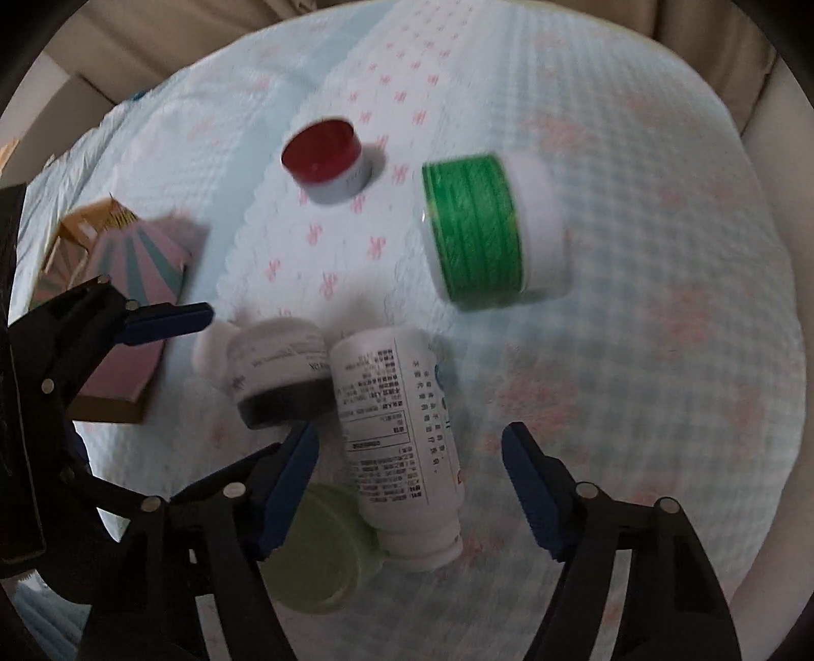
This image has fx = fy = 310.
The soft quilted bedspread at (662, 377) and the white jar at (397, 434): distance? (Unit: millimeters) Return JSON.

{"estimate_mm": 139}

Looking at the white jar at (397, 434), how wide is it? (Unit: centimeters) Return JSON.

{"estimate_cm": 4.2}

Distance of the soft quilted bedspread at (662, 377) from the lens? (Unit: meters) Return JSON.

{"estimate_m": 0.121}

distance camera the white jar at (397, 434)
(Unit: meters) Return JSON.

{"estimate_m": 0.111}

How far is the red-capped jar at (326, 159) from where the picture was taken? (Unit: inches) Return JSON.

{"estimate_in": 6.1}

